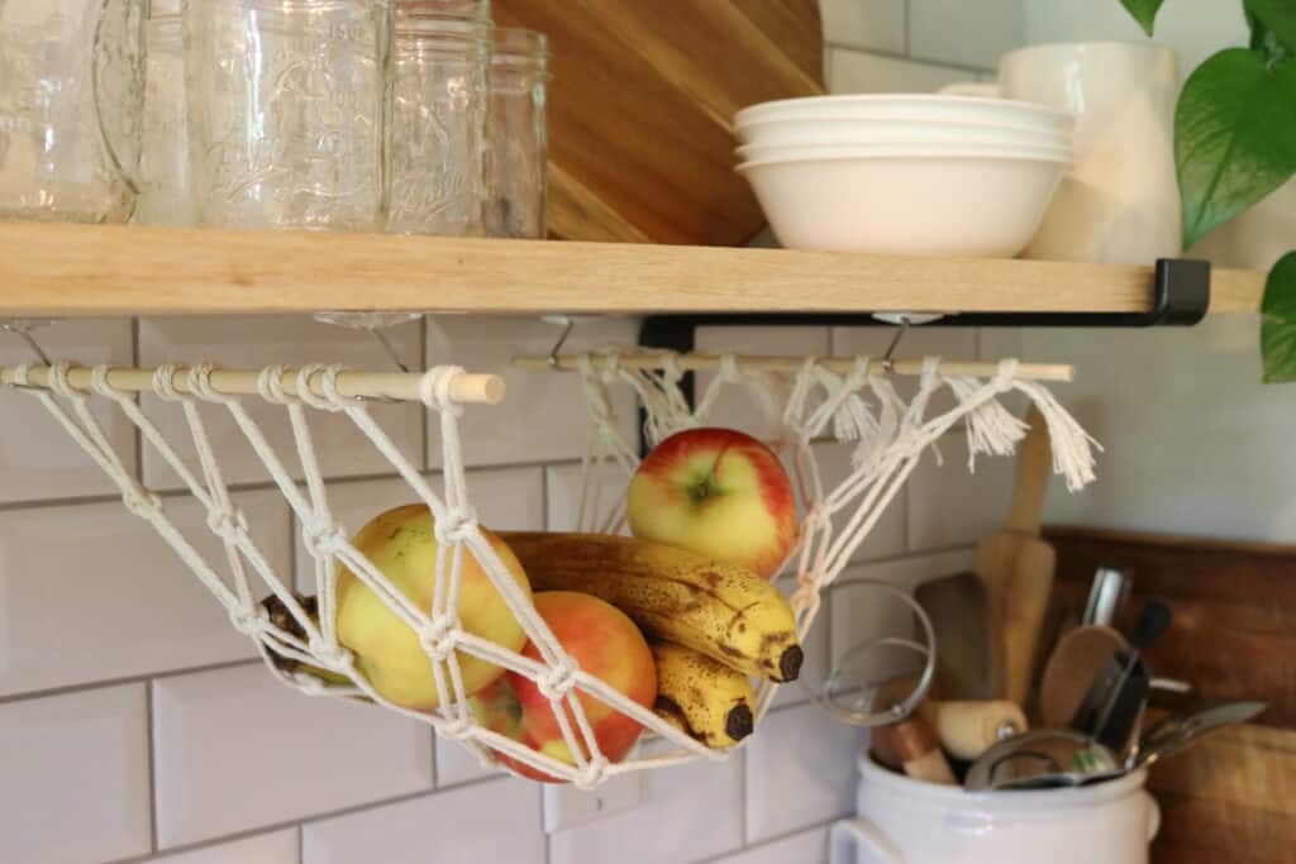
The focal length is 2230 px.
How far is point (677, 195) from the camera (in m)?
1.161
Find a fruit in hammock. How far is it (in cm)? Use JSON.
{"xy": [671, 596], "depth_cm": 96.1}
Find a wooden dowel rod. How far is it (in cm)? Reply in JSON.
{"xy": [797, 363], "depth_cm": 108.4}
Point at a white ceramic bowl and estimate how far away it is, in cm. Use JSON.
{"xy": [906, 201], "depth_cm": 101.9}
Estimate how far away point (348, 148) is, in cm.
85.4
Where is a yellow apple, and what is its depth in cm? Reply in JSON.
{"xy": [415, 582], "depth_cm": 87.9}
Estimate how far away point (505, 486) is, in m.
1.182
